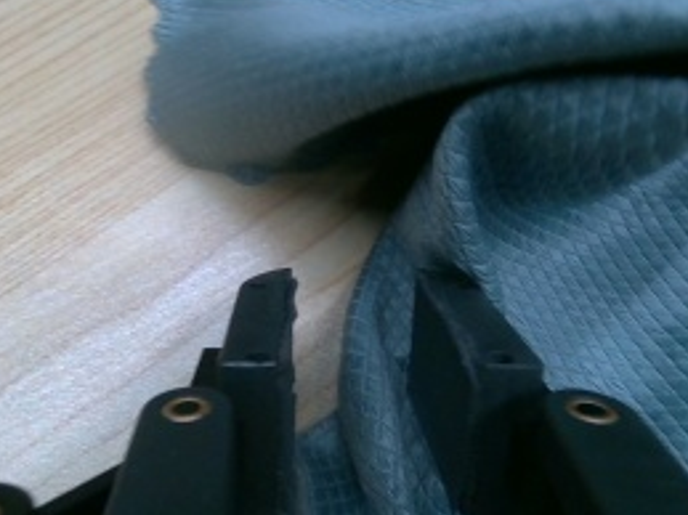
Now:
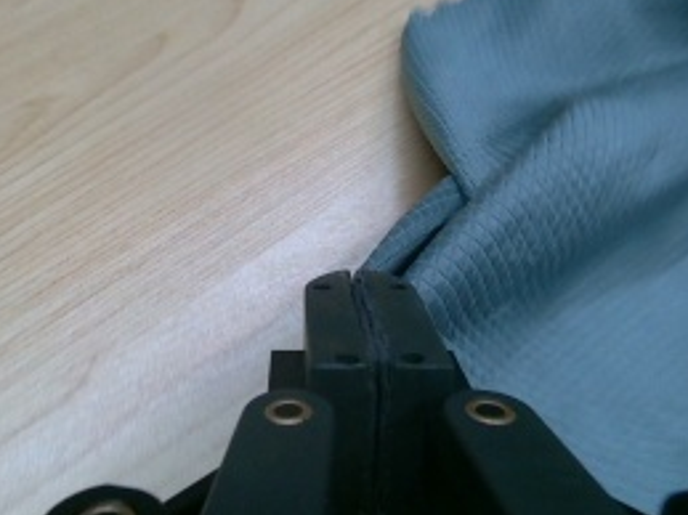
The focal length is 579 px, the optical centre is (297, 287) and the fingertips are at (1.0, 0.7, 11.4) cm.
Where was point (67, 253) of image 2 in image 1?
out of view
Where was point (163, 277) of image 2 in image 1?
[44, 215]
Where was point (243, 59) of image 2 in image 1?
out of view
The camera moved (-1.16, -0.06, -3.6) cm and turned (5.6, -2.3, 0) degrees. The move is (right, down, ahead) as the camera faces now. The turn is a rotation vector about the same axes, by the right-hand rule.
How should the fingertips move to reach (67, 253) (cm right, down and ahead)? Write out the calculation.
Match in image 1: out of view, so can't triangulate
Depth ≈ 16.6 cm
Right of the camera = (x - centre x) × depth / focal length = (67 - 297) × 16.6 / 579 = -6.6 cm
Down from the camera = (y - centre y) × depth / focal length = (253 - 287) × 16.6 / 579 = -1.0 cm
Offset = (right, down, depth) - fingertips = (-6.6, -1.0, 16.6) - (1.0, 0.7, 11.4) = (-7.6, -1.7, 5.2) cm
Between the fingers? no
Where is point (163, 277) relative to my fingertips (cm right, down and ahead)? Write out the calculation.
Match in image 1: (44, 215)
Lens distortion: small
Corrected for the turn = (44, 215) rotated by (-5.6, 2.3, 0) degrees = (73, 273)
Shift in x = 73 - 163 = -90 px
Pixels from centre = 73 - 297 = -224 px
Depth = (focal length × move right - pixels from centre × move ahead) / shift = (579 × (-1.16) - (-224) × (-3.6)) / (-90) = (-671.64 - 806.4) / (-90) = -1478.04 / (-90) = 16.4 cm
Right of the camera = (x - centre x) × depth / focal length = (163 - 297) × 16.4 / 579 = -3.8 cm
Down from the camera = (y - centre y) × depth / focal length = (277 - 287) × 16.4 / 579 = -0.3 cm
Offset = (right, down, depth) - fingertips = (-3.8, -0.3, 16.4) - (1.0, 0.7, 11.4) = (-4.8, -1.0, 5.0) cm
Between the fingers? no
